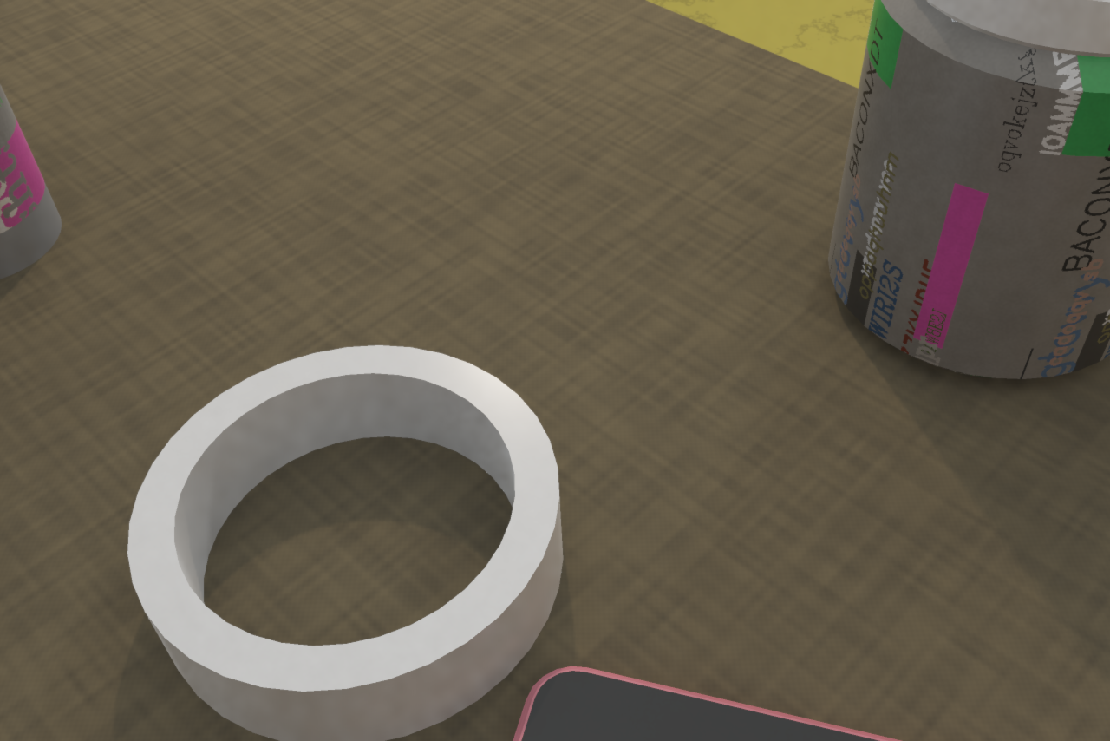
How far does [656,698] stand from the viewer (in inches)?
8.84

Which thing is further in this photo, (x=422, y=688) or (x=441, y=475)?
(x=441, y=475)

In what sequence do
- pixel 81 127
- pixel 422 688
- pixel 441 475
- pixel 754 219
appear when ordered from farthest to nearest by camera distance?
pixel 81 127 → pixel 754 219 → pixel 441 475 → pixel 422 688

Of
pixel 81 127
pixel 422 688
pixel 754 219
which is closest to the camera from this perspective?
pixel 422 688

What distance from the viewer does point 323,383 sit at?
272 millimetres

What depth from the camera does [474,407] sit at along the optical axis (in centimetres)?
26.3

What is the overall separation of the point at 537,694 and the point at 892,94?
0.524 feet

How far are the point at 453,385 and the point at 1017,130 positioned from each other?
0.461 feet

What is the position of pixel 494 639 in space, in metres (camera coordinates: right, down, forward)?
(-0.012, 0.055, 0.225)

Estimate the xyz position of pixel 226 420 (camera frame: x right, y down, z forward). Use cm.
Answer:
(-7.9, 1.2, 26.2)

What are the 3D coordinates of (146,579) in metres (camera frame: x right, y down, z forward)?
(-0.086, 0.044, 0.231)

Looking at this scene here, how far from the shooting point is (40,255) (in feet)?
1.138

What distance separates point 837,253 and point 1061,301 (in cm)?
6.3

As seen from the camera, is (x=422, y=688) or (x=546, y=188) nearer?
(x=422, y=688)

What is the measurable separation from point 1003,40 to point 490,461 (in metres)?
0.151

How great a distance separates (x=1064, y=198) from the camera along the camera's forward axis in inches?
9.63

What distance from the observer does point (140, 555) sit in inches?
9.27

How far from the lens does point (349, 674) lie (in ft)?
0.701

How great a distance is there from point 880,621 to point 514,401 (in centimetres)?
9.8

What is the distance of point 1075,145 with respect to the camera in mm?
235

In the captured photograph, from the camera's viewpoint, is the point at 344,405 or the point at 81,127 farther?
the point at 81,127

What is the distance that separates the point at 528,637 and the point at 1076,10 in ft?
0.565

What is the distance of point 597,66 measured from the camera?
0.415m
